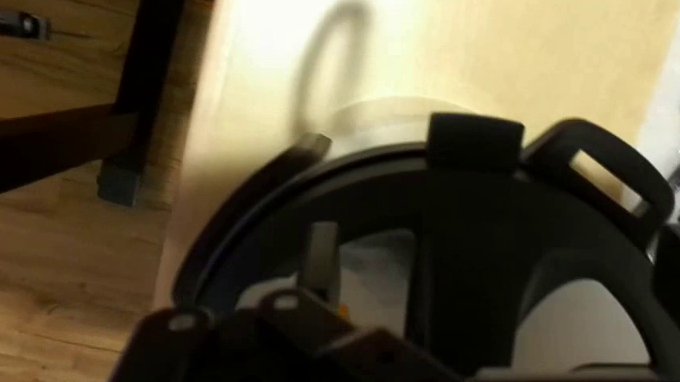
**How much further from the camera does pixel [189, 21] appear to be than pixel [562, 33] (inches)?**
31.7 inches

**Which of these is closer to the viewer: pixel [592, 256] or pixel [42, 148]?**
Pixel [592, 256]

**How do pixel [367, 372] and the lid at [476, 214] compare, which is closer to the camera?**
Pixel [367, 372]

